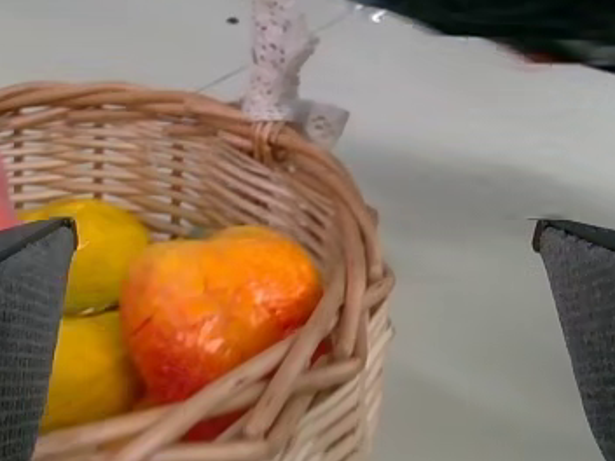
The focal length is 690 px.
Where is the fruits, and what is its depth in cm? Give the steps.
Position in the image: (210, 306)
Endpoints: (126, 348), (296, 243)
Span in the image = sqrt((296 - 126)^2 + (348 - 243)^2) = 200 px
Actual span ≈ 5.5 cm
Depth = focal length * actual span / span in the image = 690 * 5.5 / 200 = 19.0 cm
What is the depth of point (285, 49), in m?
0.237
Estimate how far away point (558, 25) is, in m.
0.203
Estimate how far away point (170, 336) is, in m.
0.175
